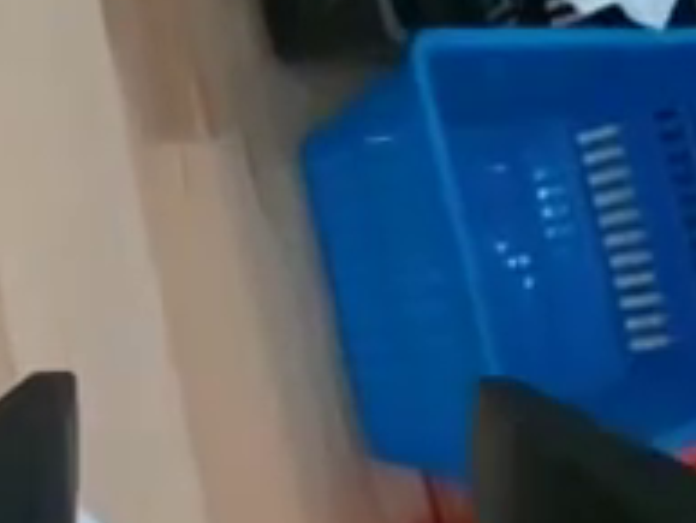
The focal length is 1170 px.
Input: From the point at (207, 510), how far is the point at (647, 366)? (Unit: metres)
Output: approximately 0.179 m
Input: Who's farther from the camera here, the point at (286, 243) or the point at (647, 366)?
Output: the point at (647, 366)
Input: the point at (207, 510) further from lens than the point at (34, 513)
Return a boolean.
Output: true
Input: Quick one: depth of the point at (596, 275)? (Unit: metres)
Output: approximately 0.407 m
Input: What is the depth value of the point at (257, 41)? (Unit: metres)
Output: approximately 0.321 m
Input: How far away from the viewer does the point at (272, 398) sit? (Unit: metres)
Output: approximately 0.302 m
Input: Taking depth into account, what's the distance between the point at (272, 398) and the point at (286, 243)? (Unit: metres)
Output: approximately 0.042 m
